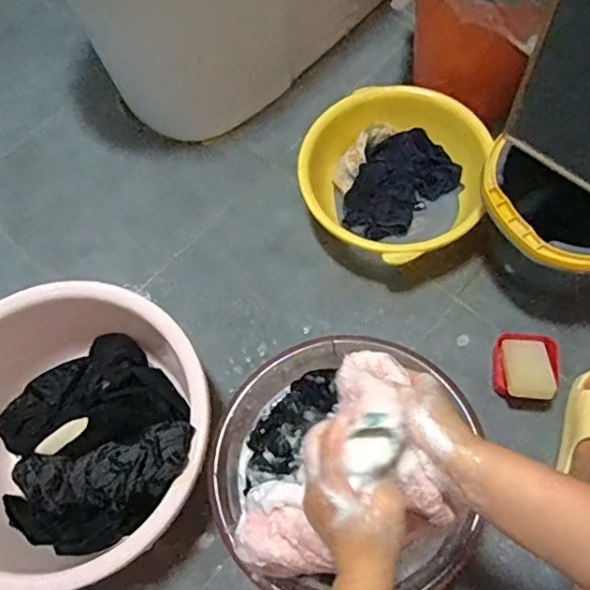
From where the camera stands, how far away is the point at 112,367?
803 millimetres

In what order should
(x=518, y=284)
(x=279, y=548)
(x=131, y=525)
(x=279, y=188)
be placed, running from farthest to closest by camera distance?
(x=279, y=188) > (x=518, y=284) > (x=131, y=525) > (x=279, y=548)

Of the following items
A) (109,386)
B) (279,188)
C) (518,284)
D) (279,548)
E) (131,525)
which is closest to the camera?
(279,548)

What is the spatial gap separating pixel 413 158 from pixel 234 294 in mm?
370

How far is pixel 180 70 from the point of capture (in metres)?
0.993

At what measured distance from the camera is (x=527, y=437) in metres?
0.780

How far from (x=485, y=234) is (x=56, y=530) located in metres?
0.741

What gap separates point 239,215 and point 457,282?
38.1cm

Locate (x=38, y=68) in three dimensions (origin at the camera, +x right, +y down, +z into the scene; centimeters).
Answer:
(-48.5, -42.4, 114.1)

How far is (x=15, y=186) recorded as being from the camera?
1057 millimetres

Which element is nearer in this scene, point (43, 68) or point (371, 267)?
point (371, 267)

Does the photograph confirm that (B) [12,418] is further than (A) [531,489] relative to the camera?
Yes

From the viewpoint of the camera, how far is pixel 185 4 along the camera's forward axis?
3.102ft

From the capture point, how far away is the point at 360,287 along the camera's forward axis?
0.907 metres

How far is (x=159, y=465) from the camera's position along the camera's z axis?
26.46 inches

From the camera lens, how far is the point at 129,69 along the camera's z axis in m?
0.988

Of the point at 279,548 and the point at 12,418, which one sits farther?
the point at 12,418

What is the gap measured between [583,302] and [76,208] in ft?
2.845

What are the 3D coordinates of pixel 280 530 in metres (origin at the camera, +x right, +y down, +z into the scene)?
(-0.014, 0.227, 0.527)

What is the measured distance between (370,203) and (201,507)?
0.539 metres

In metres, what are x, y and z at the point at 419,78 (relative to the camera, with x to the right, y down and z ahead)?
(0.218, -0.374, 1.021)

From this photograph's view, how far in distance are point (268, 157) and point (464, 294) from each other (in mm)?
419

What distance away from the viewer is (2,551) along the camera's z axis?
0.738 metres
